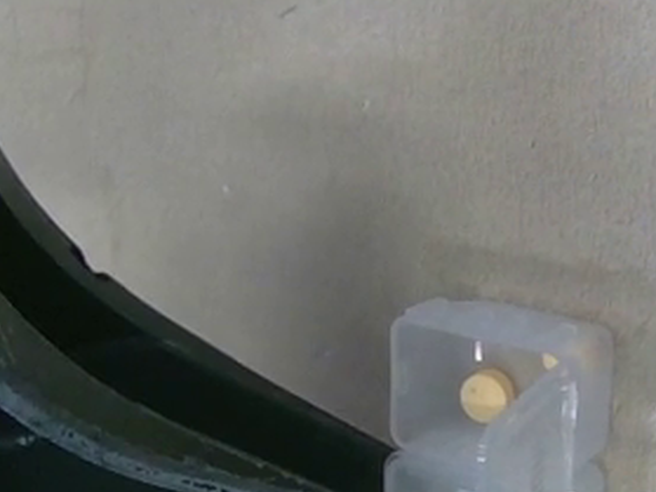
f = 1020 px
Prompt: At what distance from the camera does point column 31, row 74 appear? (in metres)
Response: About 0.297 metres.

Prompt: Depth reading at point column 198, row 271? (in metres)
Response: About 0.267 metres.

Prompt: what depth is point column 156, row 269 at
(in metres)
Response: About 0.278 metres.

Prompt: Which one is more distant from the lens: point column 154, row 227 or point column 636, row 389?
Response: Point column 154, row 227.

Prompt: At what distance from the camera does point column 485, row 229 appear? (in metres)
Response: About 0.207 metres.

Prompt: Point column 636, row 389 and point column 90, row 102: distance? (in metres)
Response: About 0.162 metres.

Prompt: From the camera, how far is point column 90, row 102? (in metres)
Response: About 0.284 metres.

